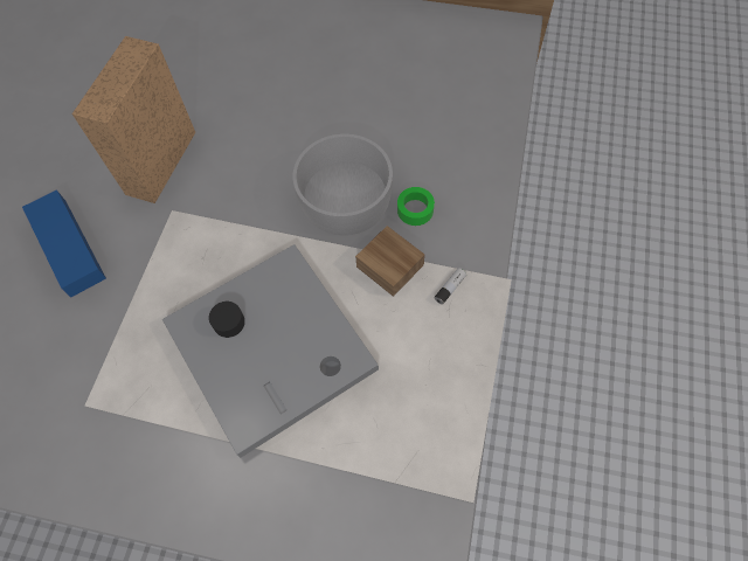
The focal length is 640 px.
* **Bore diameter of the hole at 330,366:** 2.4 cm
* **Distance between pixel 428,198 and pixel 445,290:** 13.4 cm
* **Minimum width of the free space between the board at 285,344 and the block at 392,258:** 5.2 cm
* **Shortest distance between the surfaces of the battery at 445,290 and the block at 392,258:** 3.8 cm
